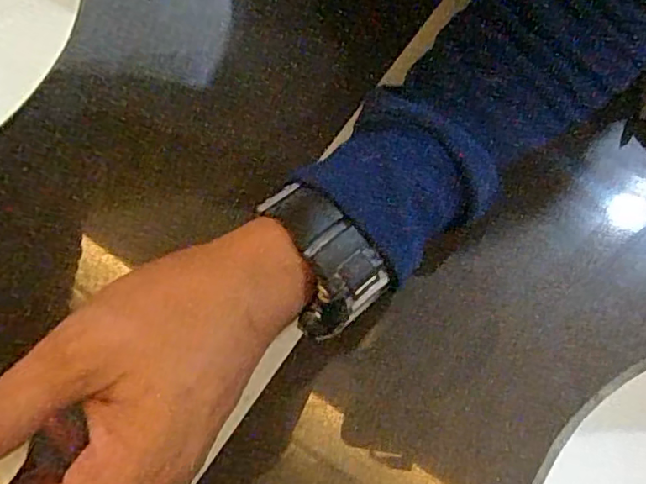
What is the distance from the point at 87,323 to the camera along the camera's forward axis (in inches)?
8.15

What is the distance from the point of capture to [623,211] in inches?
11.62

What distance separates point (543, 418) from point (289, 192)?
16.5cm

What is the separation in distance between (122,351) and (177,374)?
19 millimetres

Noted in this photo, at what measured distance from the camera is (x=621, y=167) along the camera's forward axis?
30.1cm

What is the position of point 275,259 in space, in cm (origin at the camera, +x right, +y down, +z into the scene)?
(-1.7, 0.7, 22.5)

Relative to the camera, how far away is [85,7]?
15.28 inches

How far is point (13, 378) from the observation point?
8.22 inches

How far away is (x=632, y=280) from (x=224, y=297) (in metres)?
0.211

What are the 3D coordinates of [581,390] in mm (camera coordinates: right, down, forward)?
(130, 74, 267)

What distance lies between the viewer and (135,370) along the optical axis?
0.666 ft

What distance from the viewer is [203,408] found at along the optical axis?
20.9cm

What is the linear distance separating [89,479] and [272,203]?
0.388 ft

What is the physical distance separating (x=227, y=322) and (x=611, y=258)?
20.5cm

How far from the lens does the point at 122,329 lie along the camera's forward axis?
0.206 metres

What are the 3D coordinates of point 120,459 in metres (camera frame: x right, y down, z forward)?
(-0.064, 0.070, 0.198)

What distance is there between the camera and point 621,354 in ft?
0.883
